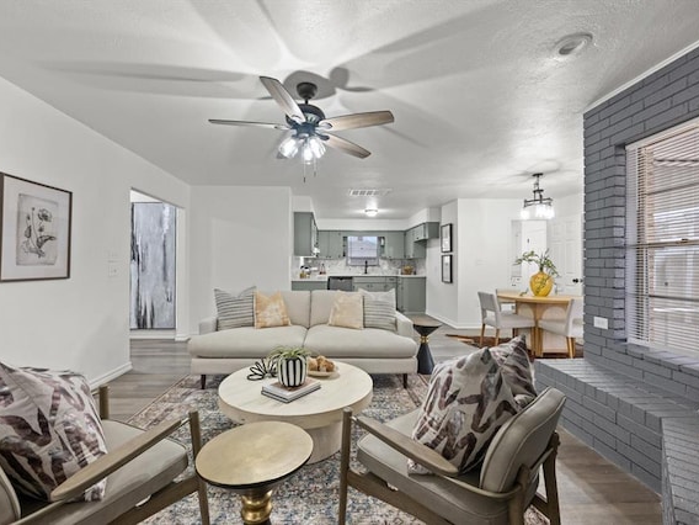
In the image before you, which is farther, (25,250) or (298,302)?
(298,302)

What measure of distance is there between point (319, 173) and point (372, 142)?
1.35 m

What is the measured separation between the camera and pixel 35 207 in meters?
2.55

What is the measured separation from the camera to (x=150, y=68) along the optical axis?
2127 mm

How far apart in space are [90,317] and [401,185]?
13.9 ft

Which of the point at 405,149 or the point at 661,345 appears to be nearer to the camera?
the point at 661,345

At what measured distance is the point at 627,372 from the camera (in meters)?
2.51

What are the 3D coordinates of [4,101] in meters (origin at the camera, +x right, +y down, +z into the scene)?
(-2.38, -1.11, 2.30)

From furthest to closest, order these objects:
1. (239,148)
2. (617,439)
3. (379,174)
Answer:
1. (379,174)
2. (239,148)
3. (617,439)

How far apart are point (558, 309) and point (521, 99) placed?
2914mm

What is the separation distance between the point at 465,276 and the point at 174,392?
16.4 ft

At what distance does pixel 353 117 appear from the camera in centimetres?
223

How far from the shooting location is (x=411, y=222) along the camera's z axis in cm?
877

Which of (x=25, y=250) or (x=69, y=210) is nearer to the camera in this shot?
(x=25, y=250)

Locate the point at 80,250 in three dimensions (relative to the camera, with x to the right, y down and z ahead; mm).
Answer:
(-2446, -107, 3049)

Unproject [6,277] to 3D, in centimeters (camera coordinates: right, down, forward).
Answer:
(-238, 11, 231)

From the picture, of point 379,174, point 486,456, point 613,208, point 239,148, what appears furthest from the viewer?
point 379,174

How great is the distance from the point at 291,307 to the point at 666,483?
10.5ft

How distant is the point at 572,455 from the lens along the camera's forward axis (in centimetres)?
222

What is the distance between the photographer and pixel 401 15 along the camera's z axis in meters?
1.70

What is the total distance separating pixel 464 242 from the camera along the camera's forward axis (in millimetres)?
6323

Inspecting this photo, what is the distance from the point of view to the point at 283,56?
2028 millimetres

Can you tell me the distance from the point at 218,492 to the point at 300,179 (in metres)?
3.99
